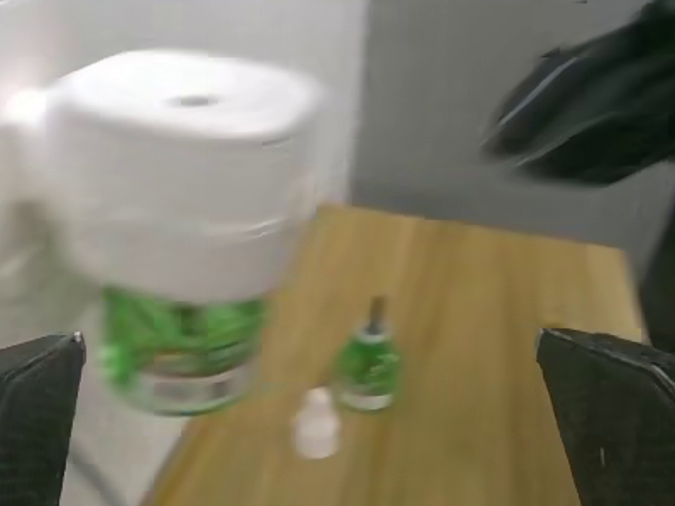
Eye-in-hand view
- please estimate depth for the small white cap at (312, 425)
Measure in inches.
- About 14.8 in.
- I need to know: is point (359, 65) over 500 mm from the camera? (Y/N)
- Y.
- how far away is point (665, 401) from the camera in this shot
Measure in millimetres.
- The depth is 76 mm.
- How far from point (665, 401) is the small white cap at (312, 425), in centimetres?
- Roughly 31.6 cm in a straight line.
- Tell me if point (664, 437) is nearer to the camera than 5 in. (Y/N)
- Y.
